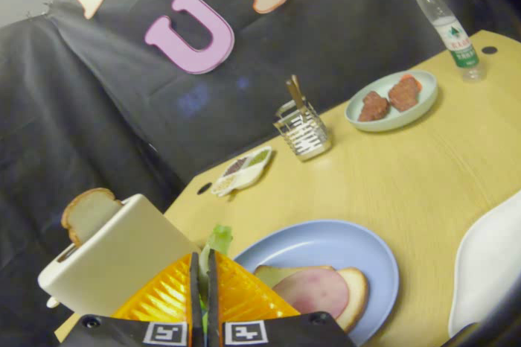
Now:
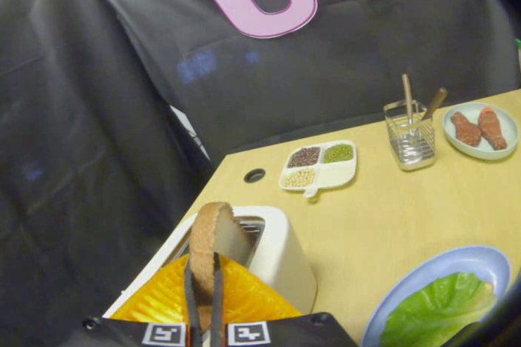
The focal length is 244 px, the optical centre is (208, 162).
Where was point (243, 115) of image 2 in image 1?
[203, 140]
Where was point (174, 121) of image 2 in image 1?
[154, 156]
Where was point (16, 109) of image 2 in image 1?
[25, 155]
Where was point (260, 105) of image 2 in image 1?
[214, 129]
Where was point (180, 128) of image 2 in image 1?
[159, 162]
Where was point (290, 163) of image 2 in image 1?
[225, 173]
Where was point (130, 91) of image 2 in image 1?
[111, 134]
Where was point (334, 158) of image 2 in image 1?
[253, 162]
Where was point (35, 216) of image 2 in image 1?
[46, 233]
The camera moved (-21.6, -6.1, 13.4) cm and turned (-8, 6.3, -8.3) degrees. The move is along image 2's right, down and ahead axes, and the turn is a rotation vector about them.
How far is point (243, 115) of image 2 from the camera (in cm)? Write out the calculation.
Same point in image 1: (203, 140)
Lens distortion: too large to triangulate
Estimated depth ≈ 79.4 cm
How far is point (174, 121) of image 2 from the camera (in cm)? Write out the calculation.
Same point in image 1: (154, 156)
Lens distortion: too large to triangulate
Estimated depth ≈ 88.0 cm
